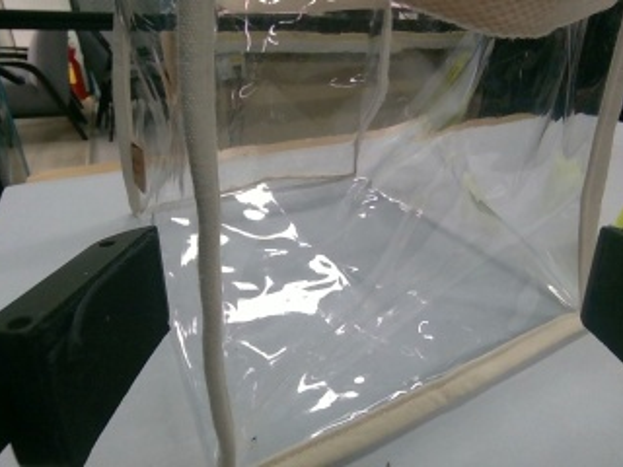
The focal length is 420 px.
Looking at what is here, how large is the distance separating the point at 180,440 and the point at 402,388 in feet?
0.31

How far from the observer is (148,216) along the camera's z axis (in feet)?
1.09

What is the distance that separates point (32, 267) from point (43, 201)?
0.11 m

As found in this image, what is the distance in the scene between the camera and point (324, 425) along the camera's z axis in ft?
0.56

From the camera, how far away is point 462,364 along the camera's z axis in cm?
18.8

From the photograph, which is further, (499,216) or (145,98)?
(499,216)

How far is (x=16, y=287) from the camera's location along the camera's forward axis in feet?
0.82

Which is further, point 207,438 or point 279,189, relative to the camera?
point 279,189

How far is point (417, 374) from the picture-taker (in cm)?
19.2

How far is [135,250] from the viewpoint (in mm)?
80

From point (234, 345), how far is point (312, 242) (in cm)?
10.7

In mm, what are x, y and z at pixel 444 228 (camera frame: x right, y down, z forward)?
(101, -4, 316)

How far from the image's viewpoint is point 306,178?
40.2cm

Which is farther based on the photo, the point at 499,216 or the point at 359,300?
the point at 499,216

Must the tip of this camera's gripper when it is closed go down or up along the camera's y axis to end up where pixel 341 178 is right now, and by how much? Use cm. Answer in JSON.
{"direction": "up", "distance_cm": 5.5}

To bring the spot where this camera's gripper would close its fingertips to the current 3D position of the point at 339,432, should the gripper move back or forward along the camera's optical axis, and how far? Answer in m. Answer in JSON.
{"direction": "forward", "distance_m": 0.049}

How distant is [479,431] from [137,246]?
5.81 inches

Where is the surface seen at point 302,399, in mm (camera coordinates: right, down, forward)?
(-4, 71, 182)

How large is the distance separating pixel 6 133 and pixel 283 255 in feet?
4.77

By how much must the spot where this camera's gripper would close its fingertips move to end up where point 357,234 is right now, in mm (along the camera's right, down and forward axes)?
(19, -1, 196)

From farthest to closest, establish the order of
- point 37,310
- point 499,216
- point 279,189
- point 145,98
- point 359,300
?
point 279,189 → point 499,216 → point 145,98 → point 359,300 → point 37,310

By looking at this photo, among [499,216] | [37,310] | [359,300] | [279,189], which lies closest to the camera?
[37,310]

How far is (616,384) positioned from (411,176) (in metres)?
0.27

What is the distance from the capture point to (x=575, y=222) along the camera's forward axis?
1.072ft

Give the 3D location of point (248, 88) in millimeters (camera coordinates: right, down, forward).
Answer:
(-56, -130, 379)

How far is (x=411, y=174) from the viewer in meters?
0.42

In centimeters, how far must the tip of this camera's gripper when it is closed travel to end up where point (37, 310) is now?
7.4
